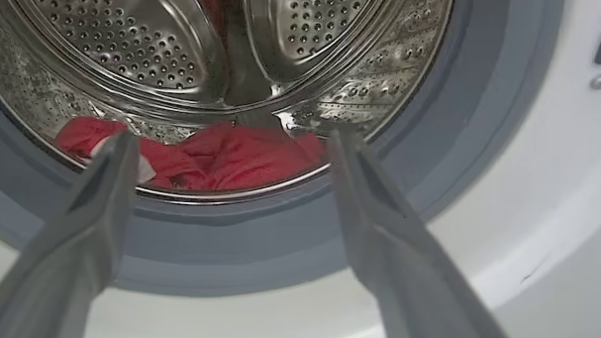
**What distance separates the spot at (544, 153) from the camera? I need it in centimeters.**
Roughly 30.0 centimetres.

**What distance separates the spot at (30, 200) from the camera? I need it in centimeters.**
Roughly 27.7 centimetres.

**What distance separates the spot at (212, 33) from the camera? I need it in centimeters.**
Roughly 62.4 centimetres.

**What distance separates the spot at (534, 114) from the camera? I need it in centimeters.**
Roughly 28.3 centimetres.

**What distance separates the spot at (451, 152) from the camera? I need it in centimeters.**
Roughly 28.8 centimetres.

**What distance separates the spot at (363, 337) from the camera? I need it in centimeters.**
Roughly 37.4 centimetres.

**So how far away from us is the spot at (412, 97) in this picture? I need it in centimeters.**
Around 33.8 centimetres.

